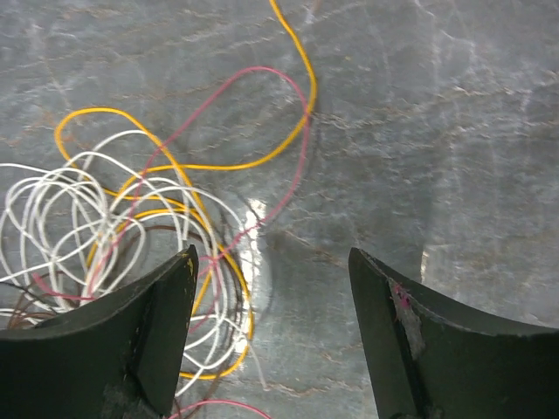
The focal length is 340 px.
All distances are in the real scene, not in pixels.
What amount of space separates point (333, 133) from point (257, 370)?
140 millimetres

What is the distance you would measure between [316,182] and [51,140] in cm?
18.6

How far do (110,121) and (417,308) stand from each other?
0.213 m

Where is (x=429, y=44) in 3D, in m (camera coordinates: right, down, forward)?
(0.076, -0.083, 0.169)

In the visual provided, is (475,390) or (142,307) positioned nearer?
(475,390)

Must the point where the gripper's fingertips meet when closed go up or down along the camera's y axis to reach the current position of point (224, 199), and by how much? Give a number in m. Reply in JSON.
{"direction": "up", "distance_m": 0.027}

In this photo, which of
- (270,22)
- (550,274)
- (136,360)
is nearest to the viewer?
(136,360)

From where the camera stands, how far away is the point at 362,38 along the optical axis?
17.7cm

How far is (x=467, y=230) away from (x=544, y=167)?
0.145 feet

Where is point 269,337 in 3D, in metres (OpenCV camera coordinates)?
(-0.005, 0.072, 0.192)

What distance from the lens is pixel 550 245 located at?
156 mm

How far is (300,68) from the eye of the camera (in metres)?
0.186

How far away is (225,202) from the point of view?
0.198 metres

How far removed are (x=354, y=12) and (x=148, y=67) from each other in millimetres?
126

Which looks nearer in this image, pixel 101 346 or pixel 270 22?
pixel 101 346

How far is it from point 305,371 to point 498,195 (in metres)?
0.134

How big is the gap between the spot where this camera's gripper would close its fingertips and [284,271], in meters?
0.043

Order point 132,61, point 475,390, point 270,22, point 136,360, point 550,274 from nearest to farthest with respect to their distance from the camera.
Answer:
point 475,390 < point 136,360 < point 550,274 < point 270,22 < point 132,61

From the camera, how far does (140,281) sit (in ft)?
0.351

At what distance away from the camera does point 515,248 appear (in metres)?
0.160

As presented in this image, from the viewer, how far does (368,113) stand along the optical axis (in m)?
0.177

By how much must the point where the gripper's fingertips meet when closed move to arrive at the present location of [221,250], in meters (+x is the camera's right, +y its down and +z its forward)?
(-0.031, 0.003, 0.049)

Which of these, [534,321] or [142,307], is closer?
[142,307]

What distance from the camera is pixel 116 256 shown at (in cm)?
21.0

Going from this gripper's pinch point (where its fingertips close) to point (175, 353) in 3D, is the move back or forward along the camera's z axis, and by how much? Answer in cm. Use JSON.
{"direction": "back", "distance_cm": 3.4}

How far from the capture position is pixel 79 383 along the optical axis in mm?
61

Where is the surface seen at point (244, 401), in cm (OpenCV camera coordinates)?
(-2.0, 11.1, 19.7)
